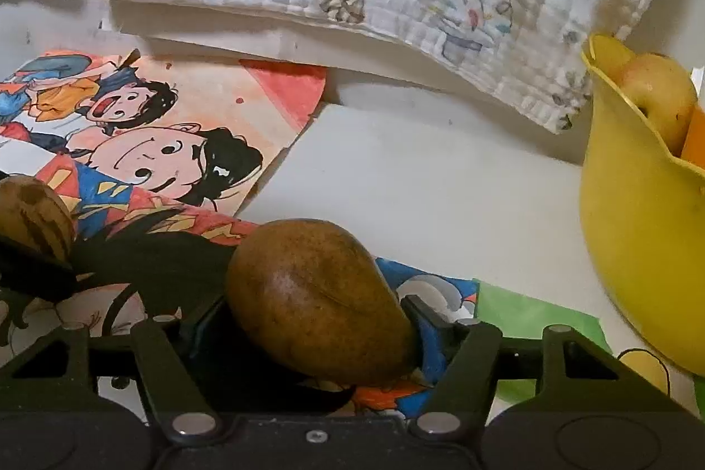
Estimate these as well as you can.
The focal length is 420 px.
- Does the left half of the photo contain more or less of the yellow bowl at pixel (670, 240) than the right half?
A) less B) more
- A) less
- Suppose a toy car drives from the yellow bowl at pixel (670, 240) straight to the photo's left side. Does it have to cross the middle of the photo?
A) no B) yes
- B) yes
